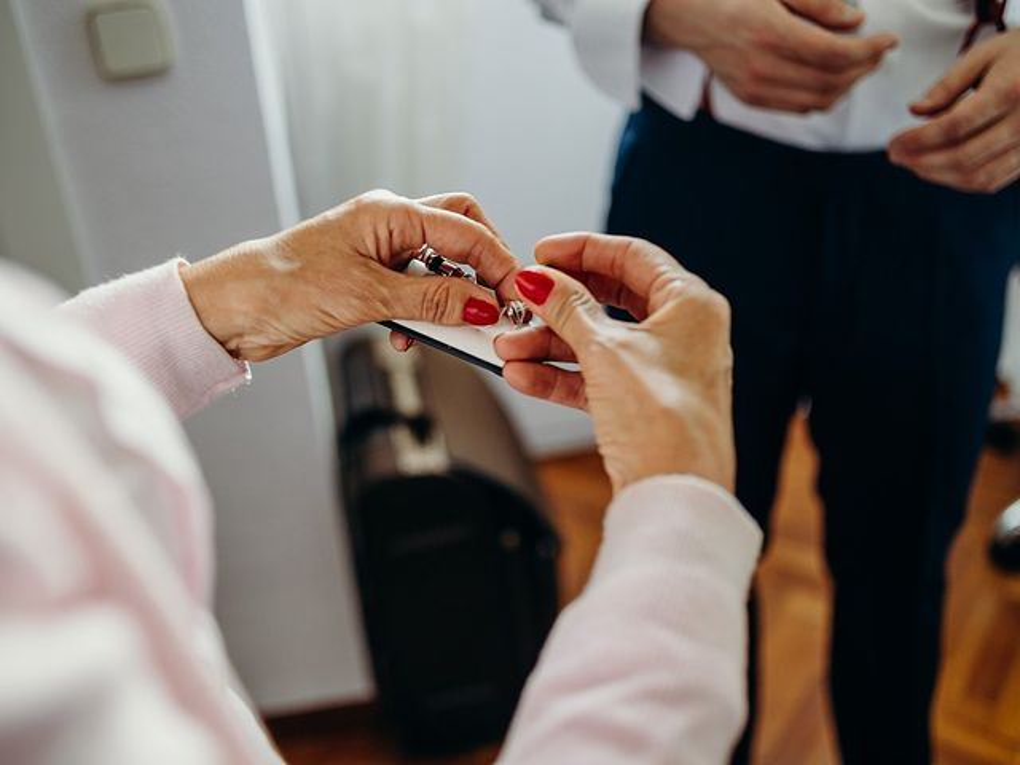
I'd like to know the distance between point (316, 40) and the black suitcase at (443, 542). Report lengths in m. 0.58
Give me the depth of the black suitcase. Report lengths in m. 1.54
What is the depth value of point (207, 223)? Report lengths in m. 1.05
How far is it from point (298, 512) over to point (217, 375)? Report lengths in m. 0.58
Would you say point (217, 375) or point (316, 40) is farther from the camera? point (316, 40)
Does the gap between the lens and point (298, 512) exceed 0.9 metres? yes
